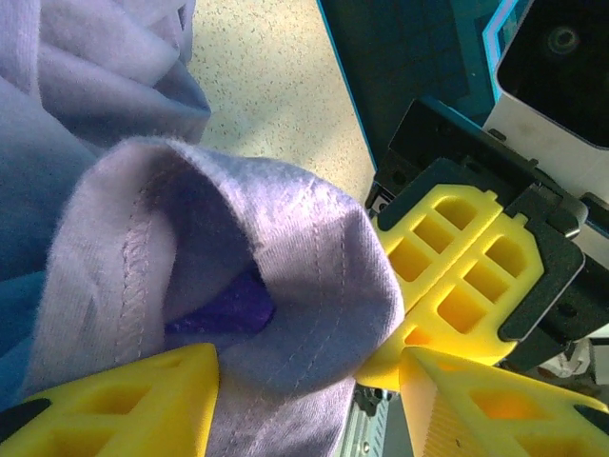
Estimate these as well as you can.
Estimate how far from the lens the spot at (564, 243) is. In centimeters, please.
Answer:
10.6cm
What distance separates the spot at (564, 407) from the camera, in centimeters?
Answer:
6.2cm
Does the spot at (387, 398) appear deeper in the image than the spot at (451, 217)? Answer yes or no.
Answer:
Yes
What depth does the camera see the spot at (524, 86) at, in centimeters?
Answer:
11.1cm
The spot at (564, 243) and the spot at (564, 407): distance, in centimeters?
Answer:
6.0cm
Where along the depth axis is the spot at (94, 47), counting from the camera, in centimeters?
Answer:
12.6cm
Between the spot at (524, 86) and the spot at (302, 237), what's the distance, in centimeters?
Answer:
8.8cm
